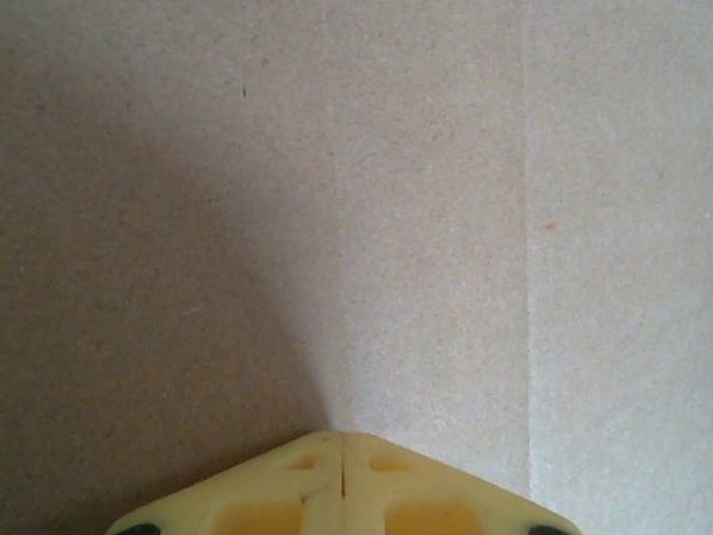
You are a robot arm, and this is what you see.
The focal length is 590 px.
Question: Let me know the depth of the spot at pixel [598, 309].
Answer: Around 155 millimeters.

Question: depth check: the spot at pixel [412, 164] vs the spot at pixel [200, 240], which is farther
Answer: The spot at pixel [412, 164].

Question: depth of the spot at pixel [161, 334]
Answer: Around 76 millimeters.

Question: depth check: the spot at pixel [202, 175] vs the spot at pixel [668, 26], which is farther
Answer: The spot at pixel [668, 26].

